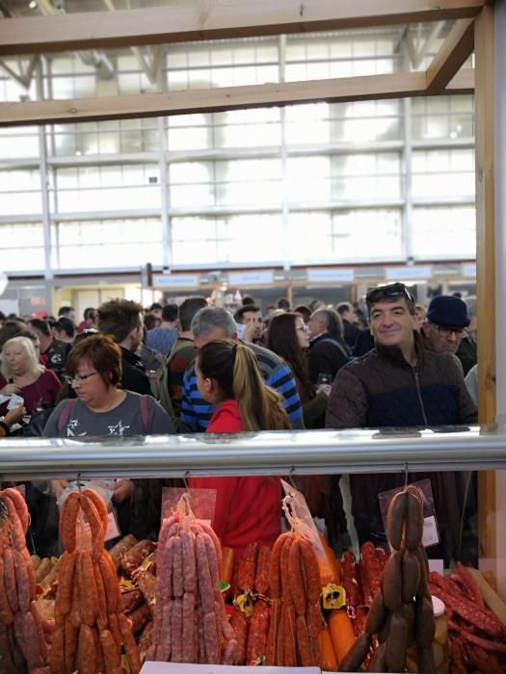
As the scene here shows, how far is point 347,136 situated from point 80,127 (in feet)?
31.9

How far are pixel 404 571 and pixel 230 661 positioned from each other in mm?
408

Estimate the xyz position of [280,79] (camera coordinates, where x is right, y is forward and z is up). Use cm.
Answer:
(94, 2103, 864)

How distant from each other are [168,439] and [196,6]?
1.30 meters

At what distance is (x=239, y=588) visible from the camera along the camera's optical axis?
1.54 metres

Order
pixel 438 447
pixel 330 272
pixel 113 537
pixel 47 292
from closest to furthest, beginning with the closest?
pixel 438 447 < pixel 113 537 < pixel 330 272 < pixel 47 292

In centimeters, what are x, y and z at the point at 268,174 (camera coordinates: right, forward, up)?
(55, 2252, 582)

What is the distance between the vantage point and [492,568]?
5.41 ft

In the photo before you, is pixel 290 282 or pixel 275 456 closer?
pixel 275 456

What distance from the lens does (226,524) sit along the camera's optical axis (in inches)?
63.9

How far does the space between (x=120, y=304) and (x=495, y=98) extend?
7.48ft

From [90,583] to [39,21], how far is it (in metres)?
1.61

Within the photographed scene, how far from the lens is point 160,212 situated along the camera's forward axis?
73.6 ft

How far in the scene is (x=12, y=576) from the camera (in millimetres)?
1283

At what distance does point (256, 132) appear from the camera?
73.8ft

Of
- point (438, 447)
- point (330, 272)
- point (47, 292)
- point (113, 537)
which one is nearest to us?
point (438, 447)

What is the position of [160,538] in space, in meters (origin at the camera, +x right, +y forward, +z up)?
(-0.19, 1.29, -0.41)

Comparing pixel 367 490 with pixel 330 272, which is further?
pixel 330 272

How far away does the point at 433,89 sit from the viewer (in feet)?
7.70

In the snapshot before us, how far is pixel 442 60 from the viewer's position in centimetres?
216

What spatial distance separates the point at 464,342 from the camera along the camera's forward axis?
439 centimetres

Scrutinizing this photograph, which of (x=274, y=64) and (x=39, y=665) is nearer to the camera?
(x=39, y=665)

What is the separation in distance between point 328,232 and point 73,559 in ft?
71.9
